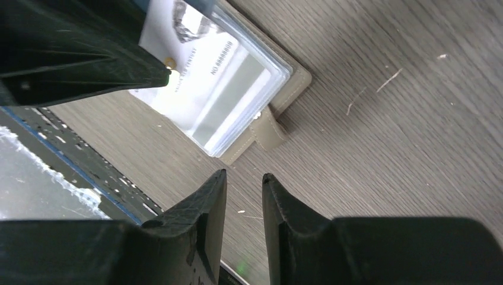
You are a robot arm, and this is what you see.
Along the direction of approach, how far does the card holder located at <264, 132> lie ahead of the tips? Answer: 3.8 cm
sideways move needed to align with the card holder located at <264, 132>? Answer: Right by 1.4 cm
